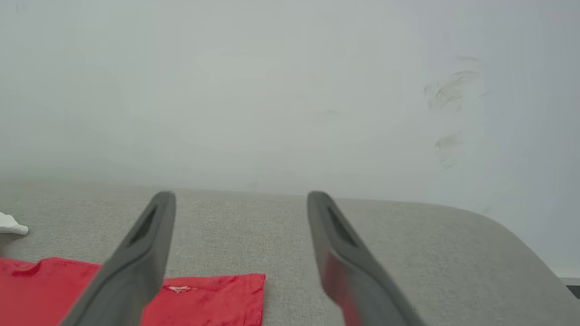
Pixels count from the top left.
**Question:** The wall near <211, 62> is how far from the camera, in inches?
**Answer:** ~22.8 inches

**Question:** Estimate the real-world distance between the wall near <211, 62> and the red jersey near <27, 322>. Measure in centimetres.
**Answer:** ~46.9 centimetres

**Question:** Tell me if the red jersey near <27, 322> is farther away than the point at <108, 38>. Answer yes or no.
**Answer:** No

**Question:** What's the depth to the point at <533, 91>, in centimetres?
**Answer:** ~62.2 centimetres

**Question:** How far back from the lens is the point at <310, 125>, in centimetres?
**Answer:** ~63.0 centimetres

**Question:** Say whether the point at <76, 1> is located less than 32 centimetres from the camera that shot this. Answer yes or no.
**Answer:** No

